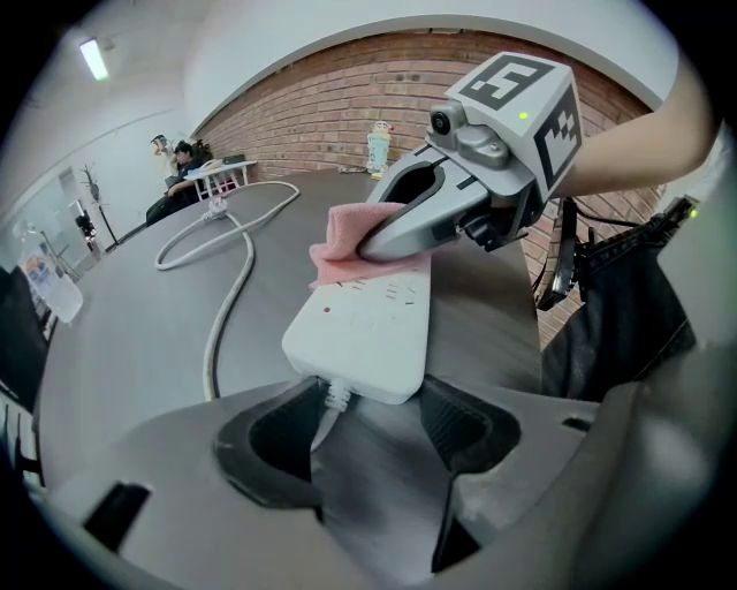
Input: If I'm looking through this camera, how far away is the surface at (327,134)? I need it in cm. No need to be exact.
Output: About 79 centimetres.
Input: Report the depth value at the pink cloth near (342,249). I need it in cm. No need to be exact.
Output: 13 centimetres or so.
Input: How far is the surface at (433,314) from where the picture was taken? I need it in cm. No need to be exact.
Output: 16 centimetres.
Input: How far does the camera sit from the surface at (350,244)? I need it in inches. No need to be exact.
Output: About 5 inches from the camera.
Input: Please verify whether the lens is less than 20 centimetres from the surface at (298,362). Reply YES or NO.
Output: YES
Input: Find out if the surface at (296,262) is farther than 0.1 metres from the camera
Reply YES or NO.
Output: YES
